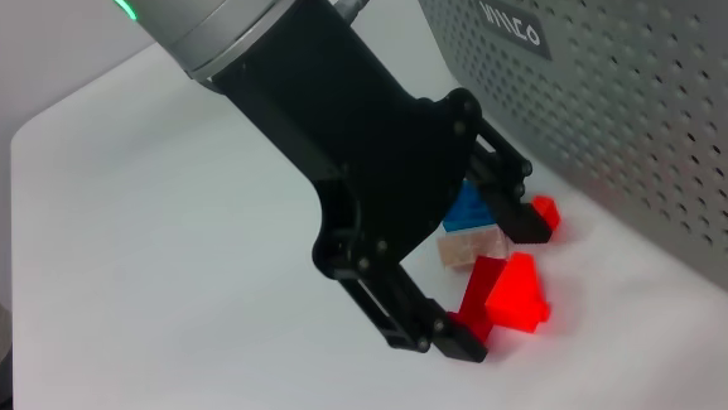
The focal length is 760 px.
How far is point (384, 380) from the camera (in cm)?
35.2
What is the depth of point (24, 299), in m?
0.521
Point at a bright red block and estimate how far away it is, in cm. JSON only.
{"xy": [544, 205], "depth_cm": 36.3}
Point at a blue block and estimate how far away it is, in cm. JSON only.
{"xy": [468, 212], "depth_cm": 38.9}
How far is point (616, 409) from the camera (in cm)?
29.7
